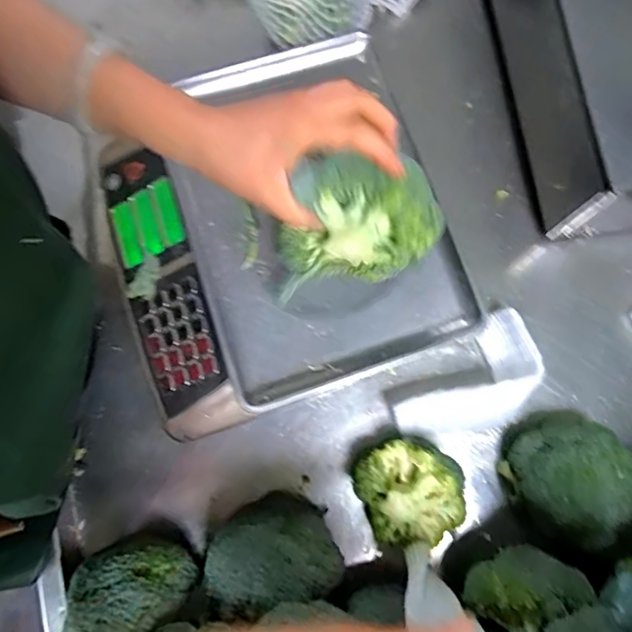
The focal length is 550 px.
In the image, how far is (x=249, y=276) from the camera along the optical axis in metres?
0.528

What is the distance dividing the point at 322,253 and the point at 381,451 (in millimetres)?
220

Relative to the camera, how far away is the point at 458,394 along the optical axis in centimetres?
55.8

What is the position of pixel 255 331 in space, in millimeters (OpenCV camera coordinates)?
(-54, 13, 517)

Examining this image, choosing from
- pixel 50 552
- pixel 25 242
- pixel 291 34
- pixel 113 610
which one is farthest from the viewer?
pixel 291 34

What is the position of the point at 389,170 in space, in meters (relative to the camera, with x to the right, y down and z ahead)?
(0.053, -0.104, 0.379)

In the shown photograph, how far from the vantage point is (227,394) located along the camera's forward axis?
1.771 ft

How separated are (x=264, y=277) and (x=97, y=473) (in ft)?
0.922

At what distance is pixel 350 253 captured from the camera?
0.428 meters

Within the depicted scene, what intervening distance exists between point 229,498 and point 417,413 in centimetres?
21.7

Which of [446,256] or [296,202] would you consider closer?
[296,202]

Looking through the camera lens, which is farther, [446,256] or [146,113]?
[446,256]

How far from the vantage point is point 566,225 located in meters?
0.569

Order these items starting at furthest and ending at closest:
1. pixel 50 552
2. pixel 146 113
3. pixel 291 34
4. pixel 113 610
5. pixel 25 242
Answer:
pixel 291 34 > pixel 50 552 > pixel 113 610 > pixel 146 113 > pixel 25 242

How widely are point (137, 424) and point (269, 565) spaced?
213 mm

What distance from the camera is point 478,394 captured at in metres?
0.559

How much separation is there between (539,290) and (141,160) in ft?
1.548

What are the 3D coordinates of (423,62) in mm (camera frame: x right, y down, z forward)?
(141, -331, 683)

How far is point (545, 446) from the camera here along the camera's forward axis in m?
0.537

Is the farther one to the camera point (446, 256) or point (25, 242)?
point (446, 256)

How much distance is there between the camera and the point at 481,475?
1.937 feet

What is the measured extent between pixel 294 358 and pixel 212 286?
4.05 inches

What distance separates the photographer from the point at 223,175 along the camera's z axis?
392 millimetres
